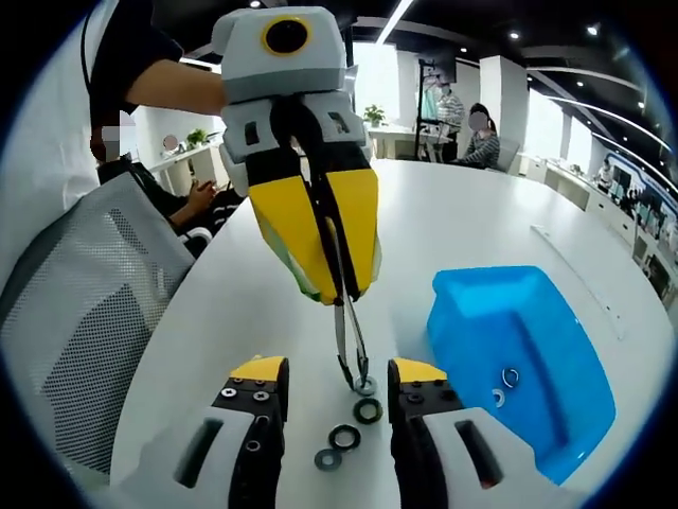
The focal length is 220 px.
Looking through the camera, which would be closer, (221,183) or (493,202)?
(493,202)

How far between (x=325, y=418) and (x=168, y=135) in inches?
184.78

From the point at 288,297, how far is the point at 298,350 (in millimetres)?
58

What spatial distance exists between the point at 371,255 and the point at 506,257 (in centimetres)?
27.7

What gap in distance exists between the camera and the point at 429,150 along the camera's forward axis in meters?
1.954

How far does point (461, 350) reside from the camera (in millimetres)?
110

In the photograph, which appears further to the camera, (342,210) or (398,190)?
(398,190)

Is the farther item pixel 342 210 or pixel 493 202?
pixel 493 202

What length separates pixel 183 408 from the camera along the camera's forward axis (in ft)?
0.347

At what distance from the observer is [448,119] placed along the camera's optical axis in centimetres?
157.7

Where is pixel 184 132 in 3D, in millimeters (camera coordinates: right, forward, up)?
(-2920, 2934, 2385)

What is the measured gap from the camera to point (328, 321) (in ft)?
0.592

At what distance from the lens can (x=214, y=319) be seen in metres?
0.178

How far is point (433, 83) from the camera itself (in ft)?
4.286

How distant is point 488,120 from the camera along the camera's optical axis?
1449mm

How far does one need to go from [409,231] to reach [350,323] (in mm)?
171

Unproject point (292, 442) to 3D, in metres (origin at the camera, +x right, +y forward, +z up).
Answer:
(-0.029, 0.101, -0.112)

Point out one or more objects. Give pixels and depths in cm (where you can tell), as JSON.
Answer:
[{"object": "small metal washer", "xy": [366, 385], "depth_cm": 13.4}, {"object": "grey mesh chair", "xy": [86, 319]}]
